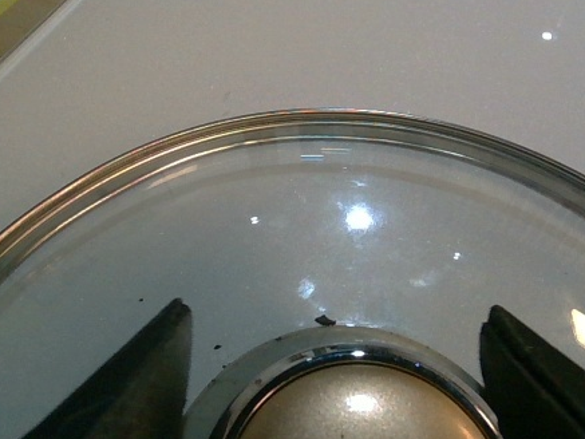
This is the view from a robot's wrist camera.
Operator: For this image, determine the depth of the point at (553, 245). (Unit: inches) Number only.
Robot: 6.5
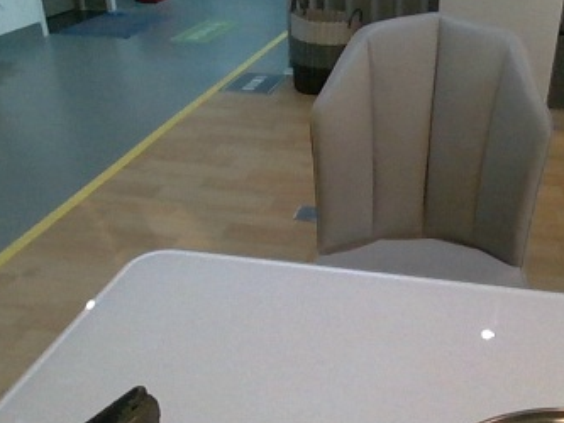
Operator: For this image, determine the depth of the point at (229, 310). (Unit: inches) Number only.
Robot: 30.5
